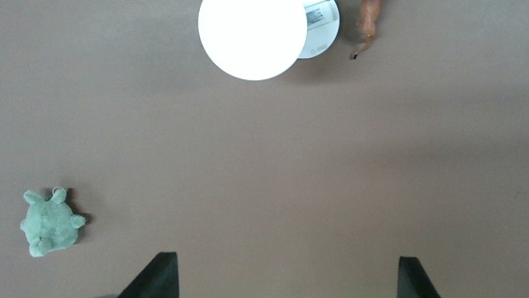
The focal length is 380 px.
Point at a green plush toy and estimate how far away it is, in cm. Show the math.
Pixel: (50, 225)
Opposite edges: (44, 199), (61, 249)
Span in the image = sqrt((61 - 44)^2 + (249 - 199)^2) = 53 px
Physical span: about 9.4 cm
Distance from the camera = focal length * physical span / span in the image = 380 * 9.4 / 53 = 67.4 cm
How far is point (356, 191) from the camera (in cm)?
68.8
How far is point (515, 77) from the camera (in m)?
0.643
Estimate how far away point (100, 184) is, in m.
0.683
